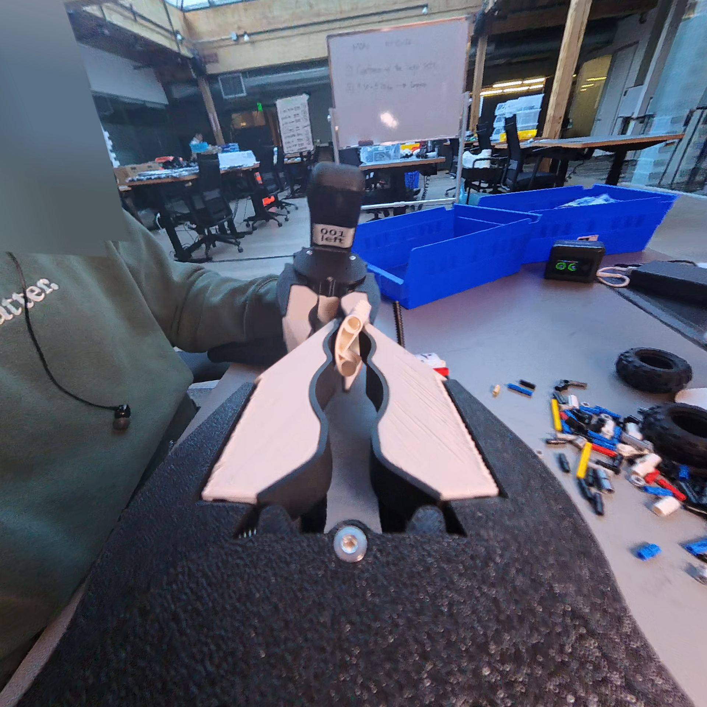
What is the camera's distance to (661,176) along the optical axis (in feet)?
14.020

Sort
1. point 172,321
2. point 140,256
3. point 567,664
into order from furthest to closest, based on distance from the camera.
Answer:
point 172,321 > point 140,256 > point 567,664

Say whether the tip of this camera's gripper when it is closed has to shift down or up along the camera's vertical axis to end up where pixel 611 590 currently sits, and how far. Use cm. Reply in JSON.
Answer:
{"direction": "down", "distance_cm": 5.4}

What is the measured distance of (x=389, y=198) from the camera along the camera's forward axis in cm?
300.2

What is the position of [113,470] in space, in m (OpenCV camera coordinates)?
(-0.195, 0.095, 0.241)

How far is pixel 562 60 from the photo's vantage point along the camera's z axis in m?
3.961

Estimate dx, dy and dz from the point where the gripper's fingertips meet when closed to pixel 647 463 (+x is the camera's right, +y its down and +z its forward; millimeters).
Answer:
(226, 99, 75)

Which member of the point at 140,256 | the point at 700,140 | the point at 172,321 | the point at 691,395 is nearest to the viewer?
the point at 691,395

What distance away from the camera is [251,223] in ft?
15.329

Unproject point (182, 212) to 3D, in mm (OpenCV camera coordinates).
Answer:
(-1991, -1636, 3445)

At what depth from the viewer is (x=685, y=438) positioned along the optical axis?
22.5 cm

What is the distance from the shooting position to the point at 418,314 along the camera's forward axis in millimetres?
473

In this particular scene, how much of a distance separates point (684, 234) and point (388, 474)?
13.203 feet

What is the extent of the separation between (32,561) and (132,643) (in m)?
0.231

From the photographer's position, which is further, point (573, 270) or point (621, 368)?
point (573, 270)

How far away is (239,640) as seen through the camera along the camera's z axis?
0.041m

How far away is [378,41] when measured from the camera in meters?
1.871

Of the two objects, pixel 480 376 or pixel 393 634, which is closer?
pixel 393 634

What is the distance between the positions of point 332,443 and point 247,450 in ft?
0.715

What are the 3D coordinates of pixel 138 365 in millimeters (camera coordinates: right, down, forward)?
(-220, 12, 304)

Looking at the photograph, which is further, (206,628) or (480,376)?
(480,376)

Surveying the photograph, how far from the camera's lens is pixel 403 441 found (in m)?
0.076

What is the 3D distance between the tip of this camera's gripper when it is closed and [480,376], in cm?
24.1

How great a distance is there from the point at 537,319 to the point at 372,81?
2359 mm

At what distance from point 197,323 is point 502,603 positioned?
45.1 centimetres

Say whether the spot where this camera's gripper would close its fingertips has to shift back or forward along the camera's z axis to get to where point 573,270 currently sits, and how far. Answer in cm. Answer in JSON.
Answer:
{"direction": "forward", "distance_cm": 35.5}

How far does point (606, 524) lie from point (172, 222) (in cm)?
405.9
